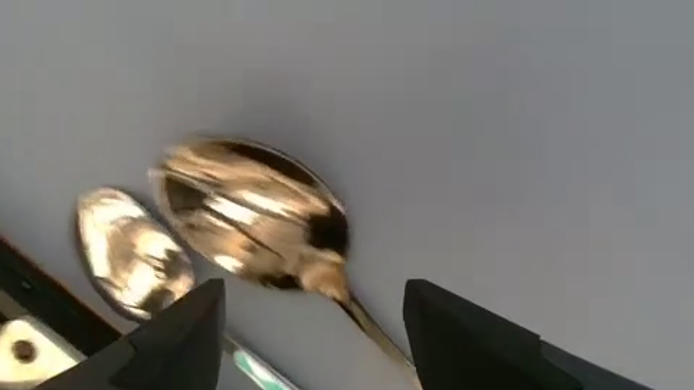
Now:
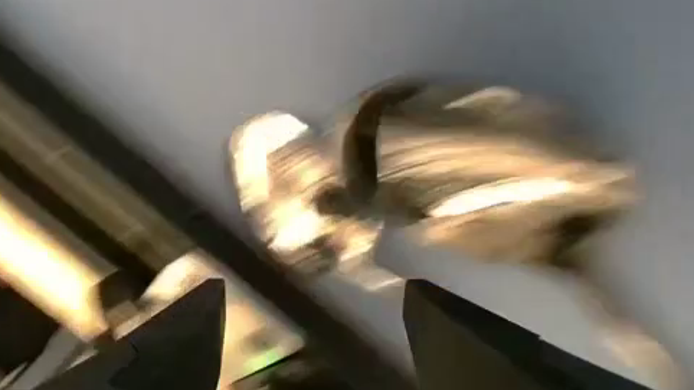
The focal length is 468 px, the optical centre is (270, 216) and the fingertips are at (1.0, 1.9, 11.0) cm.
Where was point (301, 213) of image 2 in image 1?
[149, 275]
